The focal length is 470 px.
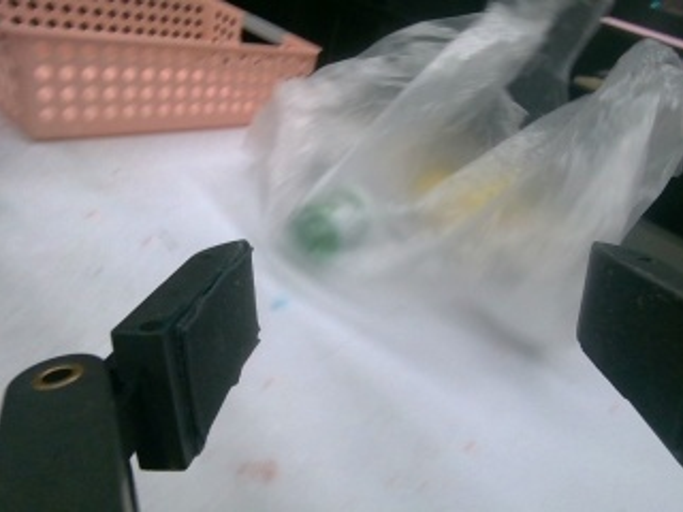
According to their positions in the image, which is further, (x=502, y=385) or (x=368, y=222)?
(x=368, y=222)

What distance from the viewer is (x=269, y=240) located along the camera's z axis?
0.331 meters

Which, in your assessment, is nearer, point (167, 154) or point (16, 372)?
point (16, 372)

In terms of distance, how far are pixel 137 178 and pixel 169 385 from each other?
0.328 metres

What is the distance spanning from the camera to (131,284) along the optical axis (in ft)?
0.867

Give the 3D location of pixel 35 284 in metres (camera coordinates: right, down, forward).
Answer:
(-0.156, 0.015, 0.250)

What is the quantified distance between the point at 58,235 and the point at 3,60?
158 mm

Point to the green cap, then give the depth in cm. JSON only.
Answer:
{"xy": [325, 225], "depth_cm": 31.6}

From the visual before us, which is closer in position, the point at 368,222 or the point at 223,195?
the point at 368,222

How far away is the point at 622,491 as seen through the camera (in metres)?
0.216

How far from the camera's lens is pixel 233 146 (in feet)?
1.476

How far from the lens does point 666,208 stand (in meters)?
1.417

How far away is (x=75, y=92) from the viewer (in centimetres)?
36.7

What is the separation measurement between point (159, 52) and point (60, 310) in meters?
0.245

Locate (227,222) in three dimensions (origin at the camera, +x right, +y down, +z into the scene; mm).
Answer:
(-80, -24, 338)

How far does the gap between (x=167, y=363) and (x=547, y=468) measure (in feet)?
0.708

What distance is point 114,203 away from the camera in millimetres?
327

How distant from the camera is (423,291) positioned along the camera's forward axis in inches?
12.60

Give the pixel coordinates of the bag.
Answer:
(485, 182)
